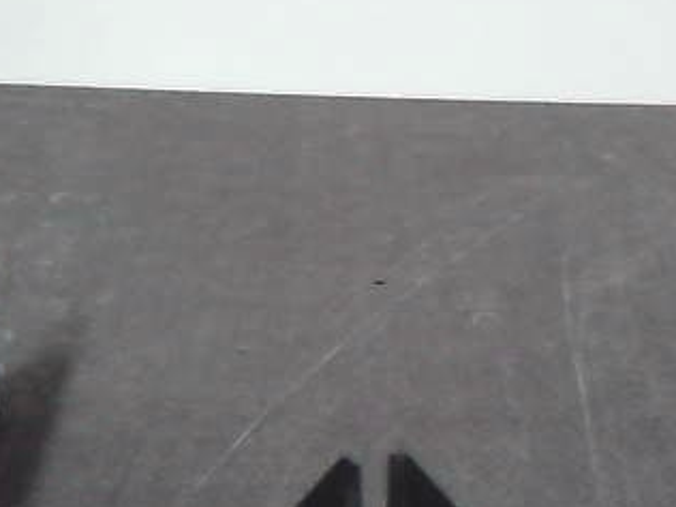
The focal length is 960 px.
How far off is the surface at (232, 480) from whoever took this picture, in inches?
Looks like 13.3 in.
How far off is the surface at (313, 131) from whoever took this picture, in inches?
Looks like 26.2 in.
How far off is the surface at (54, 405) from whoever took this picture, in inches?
Looks like 14.7 in.
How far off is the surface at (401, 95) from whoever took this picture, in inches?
Looks like 29.3 in.
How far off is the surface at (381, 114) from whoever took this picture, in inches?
Looks like 27.8 in.
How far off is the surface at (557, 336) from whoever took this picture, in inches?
Looks like 17.2 in.
